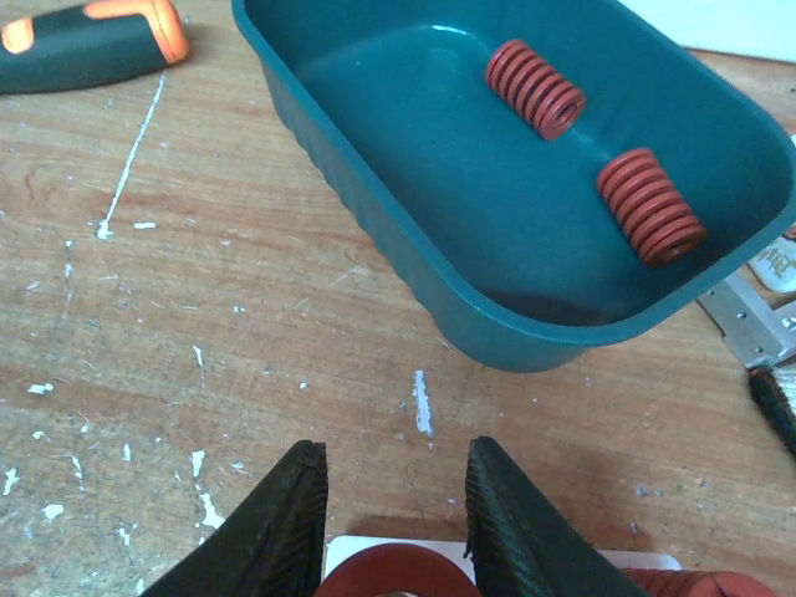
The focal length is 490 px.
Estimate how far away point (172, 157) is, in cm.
25.5
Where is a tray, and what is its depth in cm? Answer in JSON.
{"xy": [485, 212], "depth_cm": 24.5}
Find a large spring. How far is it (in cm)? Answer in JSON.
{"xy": [520, 77], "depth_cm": 26.2}
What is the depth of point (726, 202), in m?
0.209
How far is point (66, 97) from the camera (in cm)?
27.1
